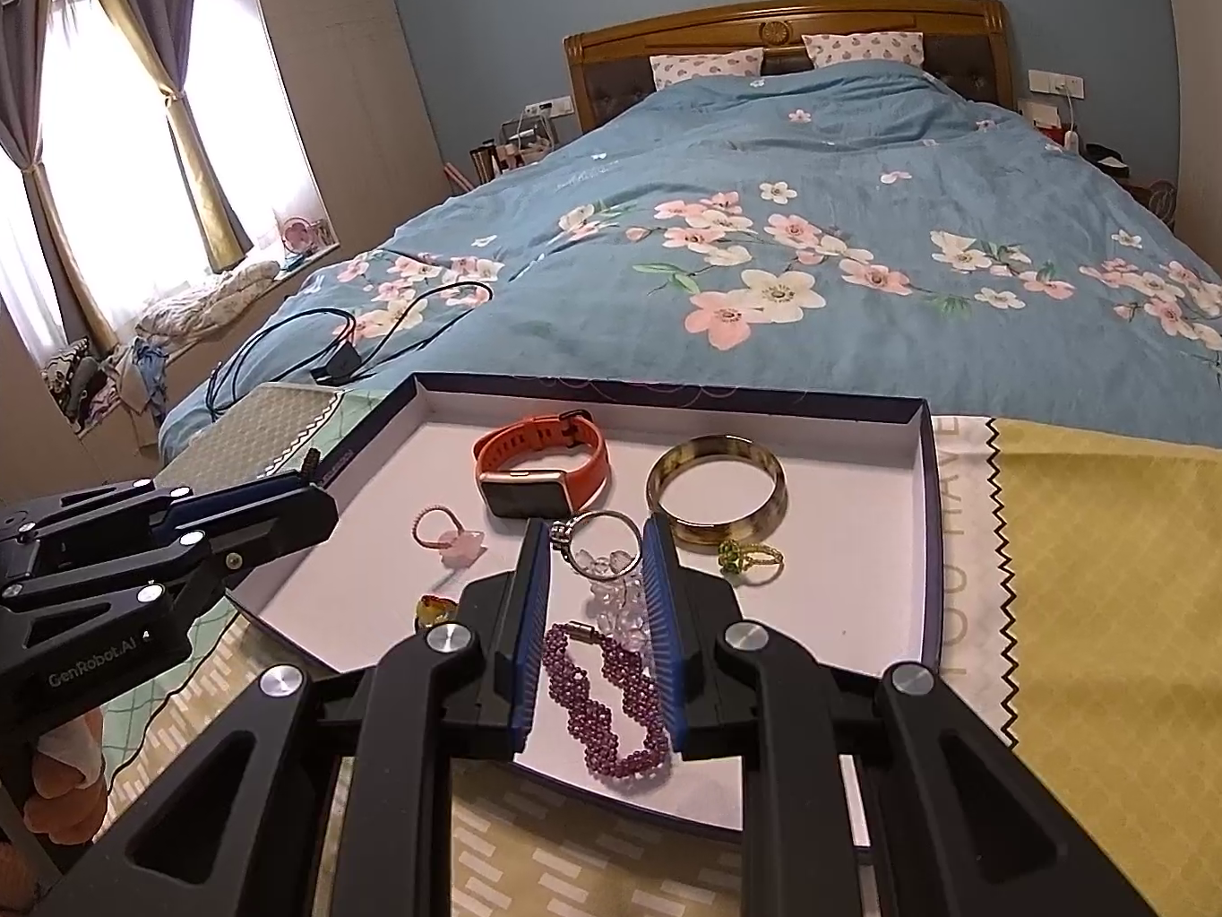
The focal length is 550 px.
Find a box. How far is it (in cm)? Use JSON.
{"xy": [856, 594], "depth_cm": 18.2}
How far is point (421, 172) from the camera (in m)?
2.645
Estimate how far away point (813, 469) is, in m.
0.239
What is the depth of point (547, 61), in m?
2.188
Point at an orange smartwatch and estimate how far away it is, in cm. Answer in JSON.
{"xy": [522, 493], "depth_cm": 24.8}
